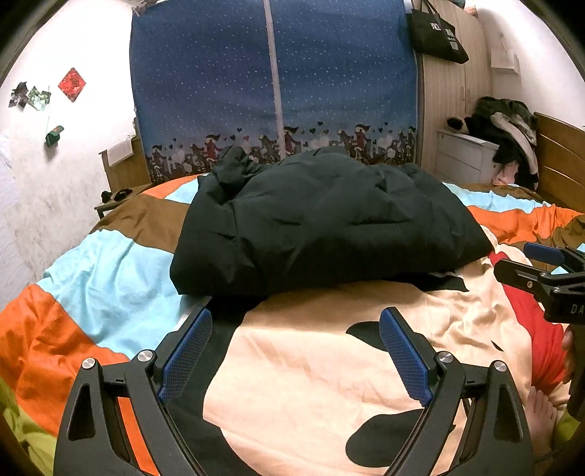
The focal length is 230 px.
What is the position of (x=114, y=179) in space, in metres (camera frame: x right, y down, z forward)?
(-1.216, -0.459, 1.128)

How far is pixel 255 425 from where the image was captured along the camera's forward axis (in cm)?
16.8

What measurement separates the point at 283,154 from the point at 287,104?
0.819 ft

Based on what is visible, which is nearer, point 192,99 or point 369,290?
point 369,290

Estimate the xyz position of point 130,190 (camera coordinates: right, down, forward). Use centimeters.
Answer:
(-89.6, -30.8, 97.8)

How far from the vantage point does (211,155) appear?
100.4 centimetres

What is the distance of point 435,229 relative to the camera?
285 mm

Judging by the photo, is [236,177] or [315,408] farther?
[236,177]

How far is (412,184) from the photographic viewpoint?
33.9cm

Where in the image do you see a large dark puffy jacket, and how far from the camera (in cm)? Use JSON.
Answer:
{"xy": [322, 223], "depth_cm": 27.3}

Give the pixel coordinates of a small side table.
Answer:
[114,204]

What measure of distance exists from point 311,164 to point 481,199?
58.7 centimetres

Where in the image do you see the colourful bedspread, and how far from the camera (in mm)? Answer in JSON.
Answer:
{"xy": [110, 278], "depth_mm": 295}

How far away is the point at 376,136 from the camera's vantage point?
3.319ft

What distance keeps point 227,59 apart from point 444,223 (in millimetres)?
1093

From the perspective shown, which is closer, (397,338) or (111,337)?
(397,338)

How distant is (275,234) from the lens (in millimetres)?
277

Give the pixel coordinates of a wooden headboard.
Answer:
(559,161)

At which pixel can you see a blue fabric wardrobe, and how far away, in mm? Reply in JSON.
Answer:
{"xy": [274, 84], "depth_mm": 837}

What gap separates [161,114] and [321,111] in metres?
0.809

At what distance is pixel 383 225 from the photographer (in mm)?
275

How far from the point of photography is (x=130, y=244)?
0.358m
